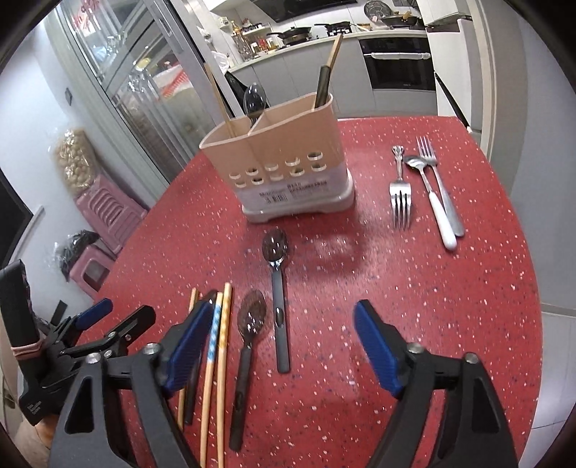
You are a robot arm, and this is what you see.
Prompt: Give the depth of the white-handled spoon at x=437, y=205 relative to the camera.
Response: 20.4cm

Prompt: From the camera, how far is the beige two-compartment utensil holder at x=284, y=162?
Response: 22.4cm

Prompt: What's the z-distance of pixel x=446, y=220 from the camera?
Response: 18.8cm

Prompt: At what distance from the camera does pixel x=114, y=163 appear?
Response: 102.7cm

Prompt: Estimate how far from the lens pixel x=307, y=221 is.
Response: 27.9cm

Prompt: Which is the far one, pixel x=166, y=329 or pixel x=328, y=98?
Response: pixel x=166, y=329

